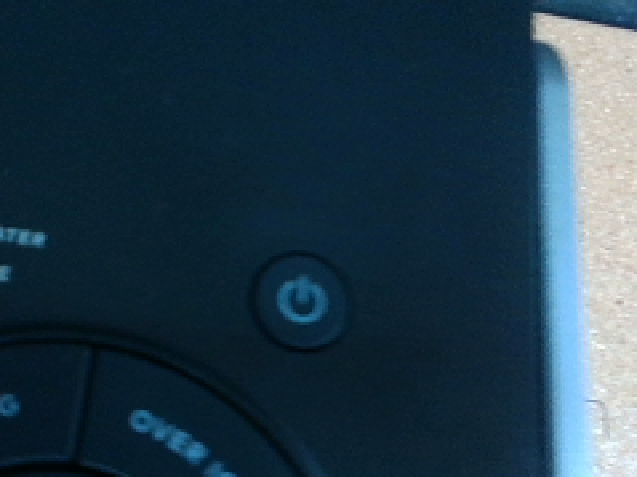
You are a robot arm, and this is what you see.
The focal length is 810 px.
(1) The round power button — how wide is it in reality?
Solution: 1 cm
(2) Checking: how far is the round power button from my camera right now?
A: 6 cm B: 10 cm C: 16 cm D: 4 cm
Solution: B: 10 cm
